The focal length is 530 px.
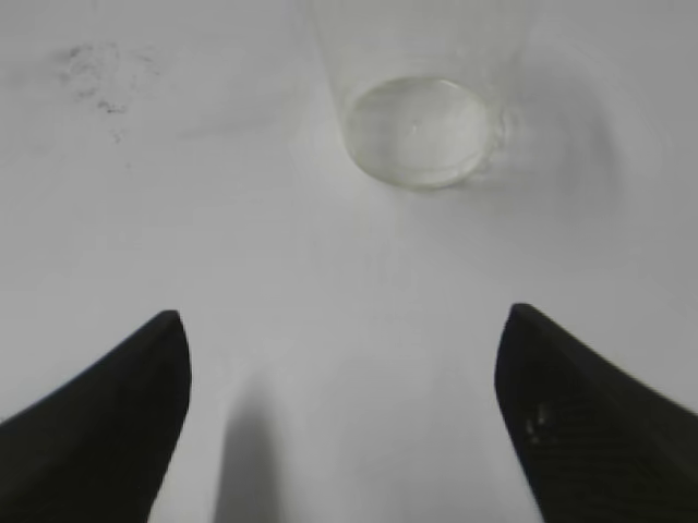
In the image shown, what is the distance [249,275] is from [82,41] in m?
0.143

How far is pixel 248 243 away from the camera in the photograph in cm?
16.6

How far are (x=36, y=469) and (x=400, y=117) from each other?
158 mm

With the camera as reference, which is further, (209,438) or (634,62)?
(634,62)

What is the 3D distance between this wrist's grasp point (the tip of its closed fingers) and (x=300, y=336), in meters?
0.030

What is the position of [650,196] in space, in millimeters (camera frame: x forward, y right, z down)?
(168, 93, -14)

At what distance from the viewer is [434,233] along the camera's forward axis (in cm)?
16.5

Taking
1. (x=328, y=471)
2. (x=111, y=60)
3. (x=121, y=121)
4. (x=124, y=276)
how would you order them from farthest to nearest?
1. (x=111, y=60)
2. (x=121, y=121)
3. (x=124, y=276)
4. (x=328, y=471)

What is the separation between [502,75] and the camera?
20.2 centimetres

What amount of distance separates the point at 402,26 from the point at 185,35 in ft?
0.299

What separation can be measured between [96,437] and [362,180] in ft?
0.393

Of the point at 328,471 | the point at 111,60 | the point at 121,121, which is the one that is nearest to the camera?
the point at 328,471

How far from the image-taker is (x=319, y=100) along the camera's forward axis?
0.201 metres

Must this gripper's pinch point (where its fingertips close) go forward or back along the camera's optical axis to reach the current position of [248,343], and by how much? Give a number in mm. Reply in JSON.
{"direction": "forward", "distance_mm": 27}

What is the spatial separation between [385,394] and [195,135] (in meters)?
0.116

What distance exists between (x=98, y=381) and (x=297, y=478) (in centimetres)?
6.1

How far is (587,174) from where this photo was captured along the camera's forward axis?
174 mm

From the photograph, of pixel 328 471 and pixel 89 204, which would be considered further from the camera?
pixel 89 204

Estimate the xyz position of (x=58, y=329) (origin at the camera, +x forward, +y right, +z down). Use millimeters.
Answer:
(153, -83, 25)

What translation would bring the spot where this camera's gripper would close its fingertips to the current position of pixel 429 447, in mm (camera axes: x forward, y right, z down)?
(9, 20, 24)

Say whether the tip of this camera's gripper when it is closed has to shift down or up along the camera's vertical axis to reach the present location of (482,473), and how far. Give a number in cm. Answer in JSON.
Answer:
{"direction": "down", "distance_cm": 2.9}

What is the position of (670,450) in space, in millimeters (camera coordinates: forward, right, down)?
(69, 41, 27)

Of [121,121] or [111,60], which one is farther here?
[111,60]

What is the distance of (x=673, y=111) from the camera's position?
187 mm

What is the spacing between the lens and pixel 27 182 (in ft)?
0.610

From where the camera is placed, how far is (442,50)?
212 mm

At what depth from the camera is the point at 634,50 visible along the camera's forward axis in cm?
20.5
